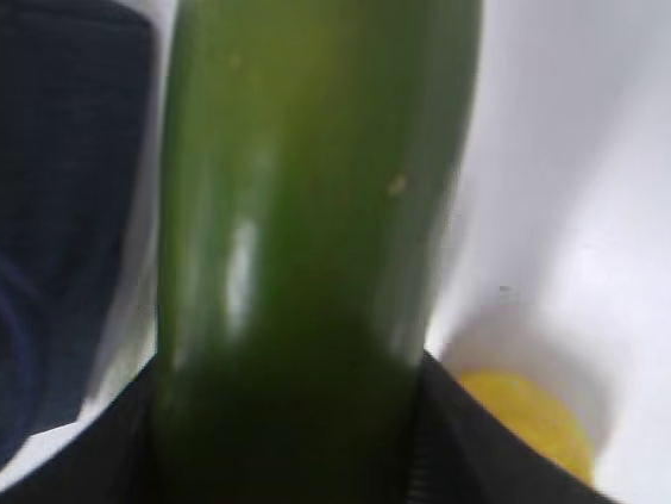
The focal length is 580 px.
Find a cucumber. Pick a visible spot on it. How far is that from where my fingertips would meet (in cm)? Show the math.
Where the fingertips would meet: pixel (287, 386), depth ≈ 12.1 cm
Cucumber: pixel (318, 112), depth ≈ 6.7 cm
Ahead = object depth - fingertip depth = 6.7 - 12.1 = -5.4 cm
Right of the fingertips ≈ 0.4 cm
Down from the fingertips ≈ -4.3 cm
Distance = √(ahead² + right² + down²) = √((-5.4)² + 0.4² + (-4.3)²) = 6.9 cm
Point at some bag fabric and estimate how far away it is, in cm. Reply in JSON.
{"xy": [30, 92], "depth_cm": 22.4}
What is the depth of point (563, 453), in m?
0.197
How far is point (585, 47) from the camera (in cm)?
20.6
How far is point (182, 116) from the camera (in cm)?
7.2
